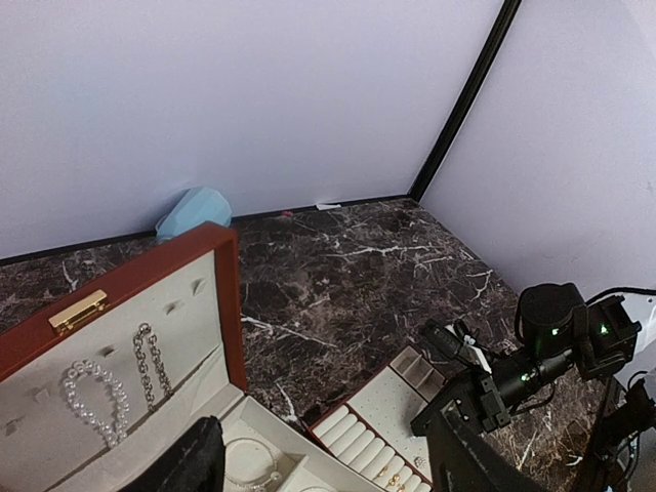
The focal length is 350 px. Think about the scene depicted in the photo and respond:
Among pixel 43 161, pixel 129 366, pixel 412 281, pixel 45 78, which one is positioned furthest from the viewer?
pixel 412 281

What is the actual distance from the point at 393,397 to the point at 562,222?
613 millimetres

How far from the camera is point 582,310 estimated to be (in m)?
0.285

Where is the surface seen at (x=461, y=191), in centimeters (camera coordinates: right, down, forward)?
(38.6, -15.3, 89.5)

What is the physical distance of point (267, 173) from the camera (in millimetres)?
611

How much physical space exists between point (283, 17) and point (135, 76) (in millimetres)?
218

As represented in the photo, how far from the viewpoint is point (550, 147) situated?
0.681 m

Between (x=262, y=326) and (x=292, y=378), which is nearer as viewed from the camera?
(x=292, y=378)

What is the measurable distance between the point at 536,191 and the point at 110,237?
89.4 cm

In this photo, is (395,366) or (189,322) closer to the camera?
(189,322)

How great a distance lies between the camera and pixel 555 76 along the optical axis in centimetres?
62.8

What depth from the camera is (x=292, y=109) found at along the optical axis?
54.8cm

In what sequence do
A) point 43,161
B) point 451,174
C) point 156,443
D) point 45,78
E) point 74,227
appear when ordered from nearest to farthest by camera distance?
point 156,443, point 45,78, point 43,161, point 74,227, point 451,174

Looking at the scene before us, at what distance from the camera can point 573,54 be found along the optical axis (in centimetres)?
57.6

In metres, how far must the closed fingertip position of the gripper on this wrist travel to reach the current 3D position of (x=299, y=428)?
0.302

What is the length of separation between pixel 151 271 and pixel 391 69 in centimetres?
60.6

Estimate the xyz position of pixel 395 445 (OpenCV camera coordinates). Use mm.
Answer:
(85, 223, 347)

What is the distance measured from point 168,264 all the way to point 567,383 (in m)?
0.734

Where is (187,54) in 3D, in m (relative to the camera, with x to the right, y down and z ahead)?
(-0.169, -0.245, 0.381)

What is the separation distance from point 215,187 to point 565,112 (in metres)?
0.772

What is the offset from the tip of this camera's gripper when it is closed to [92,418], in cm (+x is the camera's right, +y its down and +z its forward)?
(-14.3, 5.2, 7.7)

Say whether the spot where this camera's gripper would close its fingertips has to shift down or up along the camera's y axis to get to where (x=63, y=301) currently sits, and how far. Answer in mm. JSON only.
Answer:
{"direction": "up", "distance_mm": 26}

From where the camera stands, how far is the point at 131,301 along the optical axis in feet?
0.596

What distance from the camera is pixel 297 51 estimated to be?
47.5 centimetres

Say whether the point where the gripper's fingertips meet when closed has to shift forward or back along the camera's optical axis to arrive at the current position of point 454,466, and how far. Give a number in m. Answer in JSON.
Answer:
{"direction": "back", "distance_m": 0.019}

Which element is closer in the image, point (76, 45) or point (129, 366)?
point (129, 366)

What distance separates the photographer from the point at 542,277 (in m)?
0.751
